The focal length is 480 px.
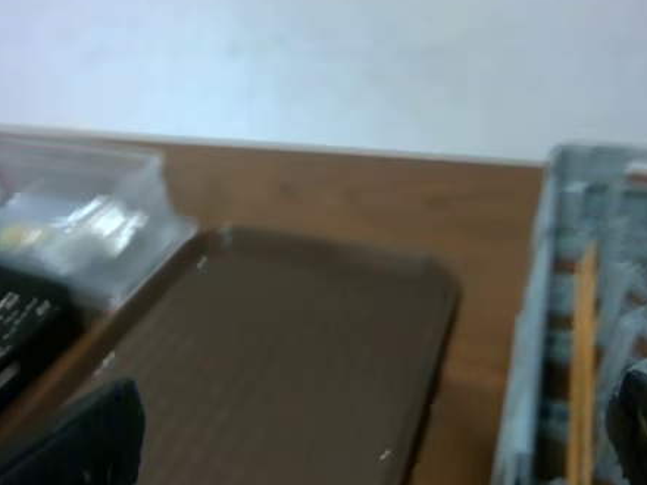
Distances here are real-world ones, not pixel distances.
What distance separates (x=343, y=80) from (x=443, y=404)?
0.421 metres

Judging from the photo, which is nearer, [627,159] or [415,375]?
[415,375]

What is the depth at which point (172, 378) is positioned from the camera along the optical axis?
1.353 feet

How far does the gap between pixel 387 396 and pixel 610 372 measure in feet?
0.522

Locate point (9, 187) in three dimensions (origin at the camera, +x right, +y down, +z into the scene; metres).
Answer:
(-0.414, -0.073, 0.672)

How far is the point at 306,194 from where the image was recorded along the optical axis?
60.5 cm

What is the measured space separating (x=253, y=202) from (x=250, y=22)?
0.225 metres

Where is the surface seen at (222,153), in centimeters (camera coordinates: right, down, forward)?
(-14.6, -13.2, 72.3)

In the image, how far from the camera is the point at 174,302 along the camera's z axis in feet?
1.593

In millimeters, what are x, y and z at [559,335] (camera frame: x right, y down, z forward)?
(188, 75, 363)

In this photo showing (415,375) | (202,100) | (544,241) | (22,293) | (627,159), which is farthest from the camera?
(202,100)

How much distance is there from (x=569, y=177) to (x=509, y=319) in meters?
0.151

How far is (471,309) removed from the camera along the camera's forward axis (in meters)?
0.420

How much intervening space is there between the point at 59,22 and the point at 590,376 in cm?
80.8

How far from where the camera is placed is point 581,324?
0.367 metres

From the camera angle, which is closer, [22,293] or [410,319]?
[410,319]

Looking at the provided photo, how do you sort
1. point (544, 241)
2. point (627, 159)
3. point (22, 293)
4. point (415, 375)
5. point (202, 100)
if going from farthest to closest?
1. point (202, 100)
2. point (22, 293)
3. point (627, 159)
4. point (415, 375)
5. point (544, 241)

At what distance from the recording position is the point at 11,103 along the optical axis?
34.20 inches

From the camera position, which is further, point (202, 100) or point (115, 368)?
point (202, 100)

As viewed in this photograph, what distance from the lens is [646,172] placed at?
0.418m

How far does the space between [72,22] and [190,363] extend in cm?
56.3

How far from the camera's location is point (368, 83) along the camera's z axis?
0.595m

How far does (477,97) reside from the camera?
0.553 m
